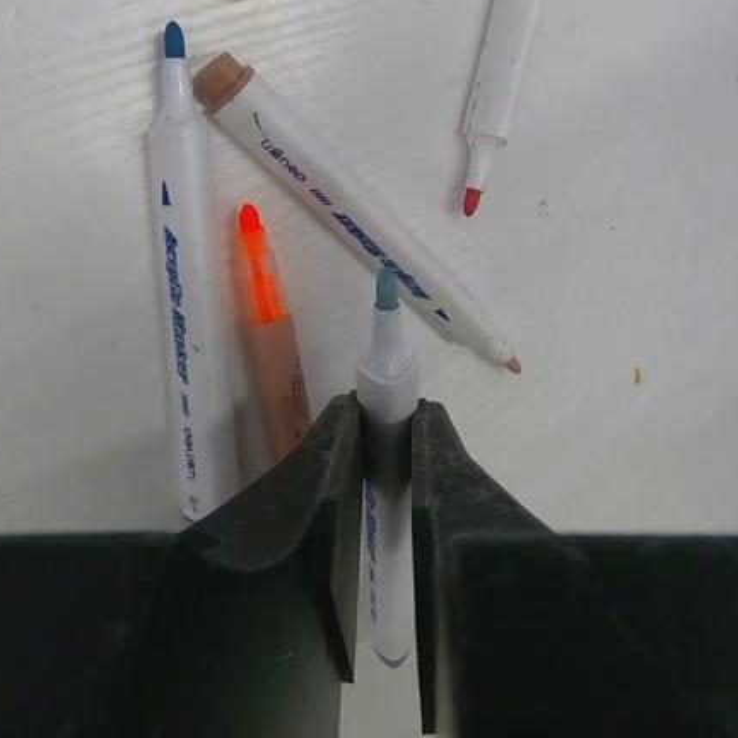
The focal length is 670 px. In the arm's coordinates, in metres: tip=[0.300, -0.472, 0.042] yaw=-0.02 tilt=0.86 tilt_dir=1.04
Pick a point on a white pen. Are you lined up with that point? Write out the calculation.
White pen: at (178, 139)
Where the gripper would land, going straight down: (345, 387)
Offset right in the image ≈ -0.038 m
Offset up in the image ≈ 0.058 m
Image right, in the arm's axes = (cos(yaw), sin(yaw)) = (cos(-0.02), sin(-0.02)) = (1.000, -0.020)
Image up, in the arm's axes = (-sin(yaw), cos(yaw)) = (0.020, 1.000)
Move = offset right · image right + offset up · image up = -0.038 · (1.000, -0.020) + 0.058 · (0.020, 1.000) = (-0.037, 0.059) m
Target = tip + move = (0.300, -0.472) + (-0.037, 0.059) = (0.263, -0.413) m
Length of the move = √((-0.037)² + 0.059²) = 0.070 m
Lined up (within 0.02 m)? 0.070 ≥ 0.02, so no
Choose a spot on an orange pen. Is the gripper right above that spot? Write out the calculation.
Orange pen: at (269, 320)
Where the gripper would land, going straight down: (345, 387)
Offset right in the image ≈ -0.021 m
Offset up in the image ≈ 0.020 m
Image right, in the arm's axes = (cos(yaw), sin(yaw)) = (cos(-0.02), sin(-0.02)) = (1.000, -0.020)
Image up, in the arm's axes = (-sin(yaw), cos(yaw)) = (0.020, 1.000)
Move = offset right · image right + offset up · image up = -0.021 · (1.000, -0.020) + 0.020 · (0.020, 1.000) = (-0.021, 0.020) m
Target = tip + move = (0.300, -0.472) + (-0.021, 0.020) = (0.279, -0.452) m
Length of the move = √((-0.021)² + 0.020²) = 0.029 m
Lined up (within 0.02 m)? 0.029 ≥ 0.02, so no
